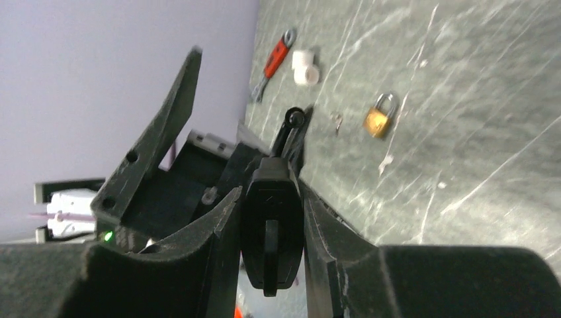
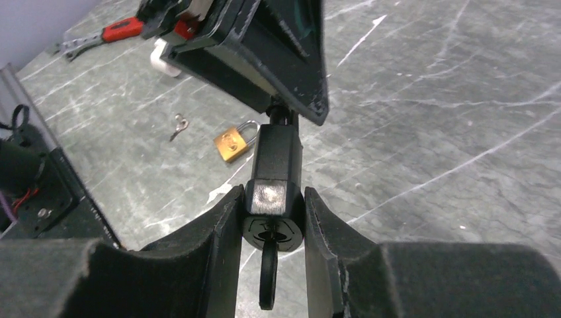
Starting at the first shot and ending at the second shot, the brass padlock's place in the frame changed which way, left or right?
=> left
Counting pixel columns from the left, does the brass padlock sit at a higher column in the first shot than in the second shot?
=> yes
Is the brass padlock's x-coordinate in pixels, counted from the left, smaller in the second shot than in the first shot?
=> yes
